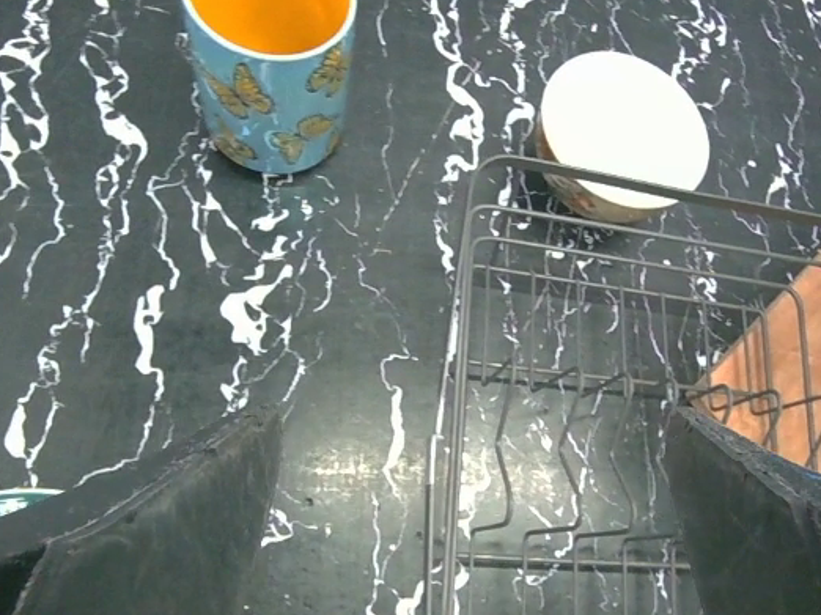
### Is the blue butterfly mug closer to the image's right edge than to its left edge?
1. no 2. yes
1

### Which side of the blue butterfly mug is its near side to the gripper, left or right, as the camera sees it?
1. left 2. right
2

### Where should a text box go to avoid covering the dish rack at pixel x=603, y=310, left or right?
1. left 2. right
1

